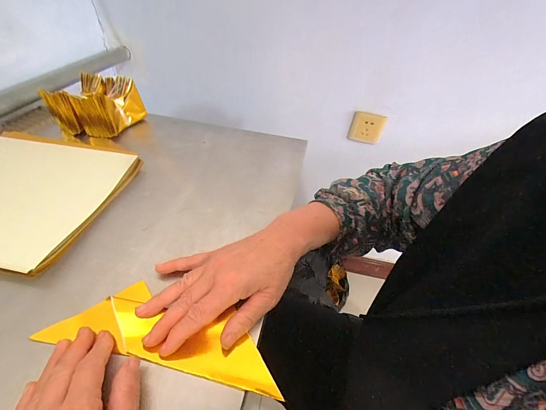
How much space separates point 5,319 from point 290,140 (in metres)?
0.473

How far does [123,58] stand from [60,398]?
2.675 ft

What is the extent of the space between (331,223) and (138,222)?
0.849ft

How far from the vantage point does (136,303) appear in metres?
0.280

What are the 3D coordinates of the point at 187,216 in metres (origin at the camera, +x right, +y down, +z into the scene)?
(-0.122, 0.016, 0.385)

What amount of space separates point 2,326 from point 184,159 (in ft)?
1.015

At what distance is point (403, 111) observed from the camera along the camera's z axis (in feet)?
2.436

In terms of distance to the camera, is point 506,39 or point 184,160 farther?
point 506,39

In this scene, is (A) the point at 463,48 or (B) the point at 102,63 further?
(B) the point at 102,63

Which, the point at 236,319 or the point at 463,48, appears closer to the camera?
the point at 236,319

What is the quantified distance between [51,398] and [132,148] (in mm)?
398

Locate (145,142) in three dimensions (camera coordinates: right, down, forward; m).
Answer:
(-0.239, -0.116, 0.505)

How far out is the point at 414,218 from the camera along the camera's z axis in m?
0.320

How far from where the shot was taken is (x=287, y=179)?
460 millimetres

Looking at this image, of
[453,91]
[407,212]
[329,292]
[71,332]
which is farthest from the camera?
[329,292]

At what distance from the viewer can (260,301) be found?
0.268 m

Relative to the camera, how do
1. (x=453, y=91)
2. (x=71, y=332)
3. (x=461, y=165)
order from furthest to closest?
(x=453, y=91) → (x=461, y=165) → (x=71, y=332)

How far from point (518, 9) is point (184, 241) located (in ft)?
2.544

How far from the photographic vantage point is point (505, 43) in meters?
0.607

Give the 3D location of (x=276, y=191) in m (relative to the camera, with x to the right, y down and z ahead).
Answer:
(0.006, -0.022, 0.436)

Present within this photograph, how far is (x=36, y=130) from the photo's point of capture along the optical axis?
0.527m

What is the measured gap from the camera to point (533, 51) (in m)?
0.637

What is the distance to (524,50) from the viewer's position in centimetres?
63.1
